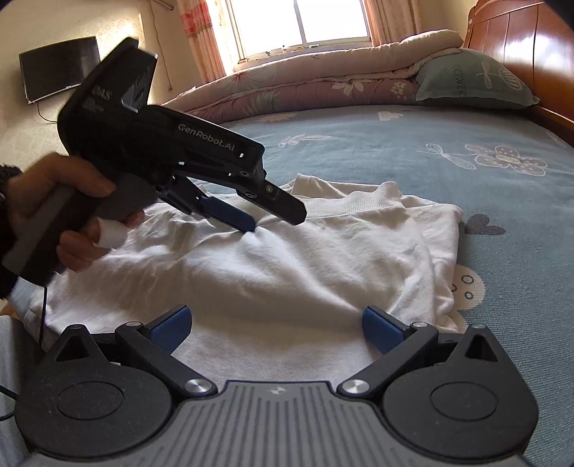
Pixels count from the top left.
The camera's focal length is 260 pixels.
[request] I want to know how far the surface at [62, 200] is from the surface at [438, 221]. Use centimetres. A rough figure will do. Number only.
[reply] 27
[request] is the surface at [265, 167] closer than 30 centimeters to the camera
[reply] no
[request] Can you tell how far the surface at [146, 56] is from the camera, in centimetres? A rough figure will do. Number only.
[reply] 13
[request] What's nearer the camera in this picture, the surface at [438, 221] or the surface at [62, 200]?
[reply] surface at [62, 200]
